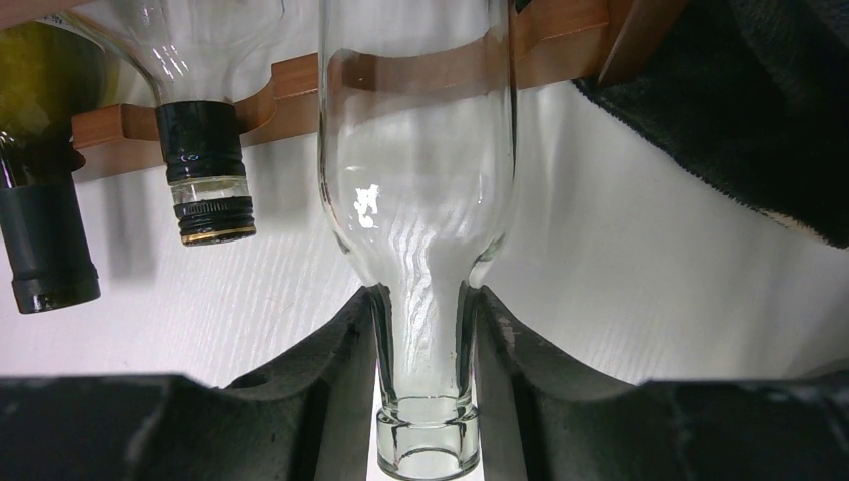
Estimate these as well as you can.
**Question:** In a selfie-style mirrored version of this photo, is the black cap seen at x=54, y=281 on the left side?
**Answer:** No

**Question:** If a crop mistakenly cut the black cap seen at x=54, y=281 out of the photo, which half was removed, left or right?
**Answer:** Left

